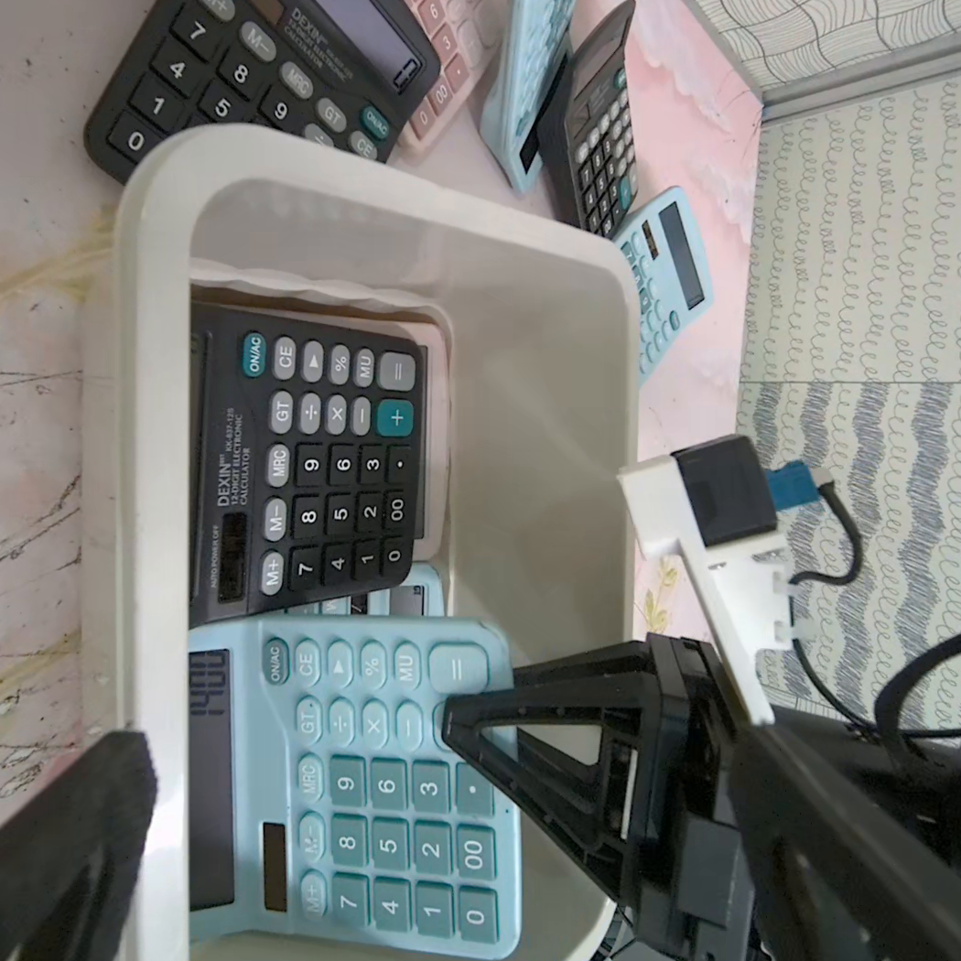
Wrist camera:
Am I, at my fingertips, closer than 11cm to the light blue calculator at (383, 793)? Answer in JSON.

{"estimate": false}

